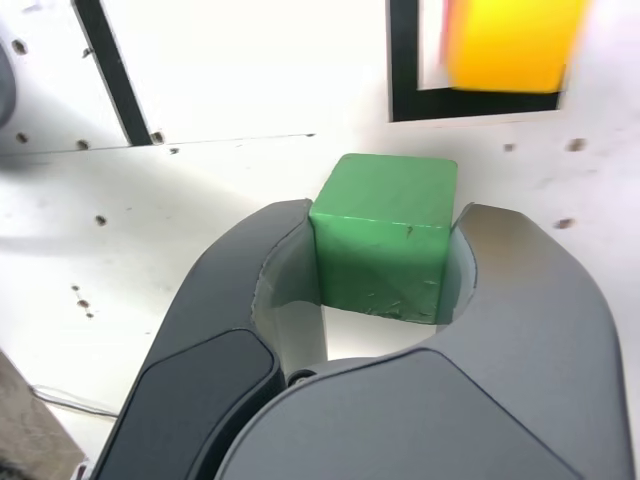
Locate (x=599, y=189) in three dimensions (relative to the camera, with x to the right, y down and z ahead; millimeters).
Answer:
(181, -33, 248)

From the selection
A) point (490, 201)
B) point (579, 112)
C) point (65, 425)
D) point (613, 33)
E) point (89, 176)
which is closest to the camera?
point (613, 33)

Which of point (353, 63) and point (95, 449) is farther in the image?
point (95, 449)

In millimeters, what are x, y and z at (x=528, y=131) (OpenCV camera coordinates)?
(129, -67, 237)

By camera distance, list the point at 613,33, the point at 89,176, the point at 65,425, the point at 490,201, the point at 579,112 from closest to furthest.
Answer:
the point at 613,33 → the point at 579,112 → the point at 490,201 → the point at 89,176 → the point at 65,425

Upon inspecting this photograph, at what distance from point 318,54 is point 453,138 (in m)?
0.10

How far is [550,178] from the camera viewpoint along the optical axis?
25.0 cm

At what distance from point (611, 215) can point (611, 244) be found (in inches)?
0.93

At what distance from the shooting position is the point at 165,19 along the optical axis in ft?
0.77

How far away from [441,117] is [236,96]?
131 mm

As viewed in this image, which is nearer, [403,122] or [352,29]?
[352,29]

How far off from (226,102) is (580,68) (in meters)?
0.21

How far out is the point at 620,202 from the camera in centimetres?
25.0

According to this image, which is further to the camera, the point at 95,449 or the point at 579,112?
the point at 95,449

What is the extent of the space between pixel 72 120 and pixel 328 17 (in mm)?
200

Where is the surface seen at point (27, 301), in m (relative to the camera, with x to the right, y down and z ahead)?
(-0.307, 0.064, 0.409)

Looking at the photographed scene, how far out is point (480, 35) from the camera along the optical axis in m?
0.14

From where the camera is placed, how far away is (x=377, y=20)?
0.22 metres

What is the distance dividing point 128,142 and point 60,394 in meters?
0.40

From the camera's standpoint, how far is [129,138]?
0.28m

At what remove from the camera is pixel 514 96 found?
227 mm

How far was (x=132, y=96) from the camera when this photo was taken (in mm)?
266

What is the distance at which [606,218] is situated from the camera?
0.846 feet
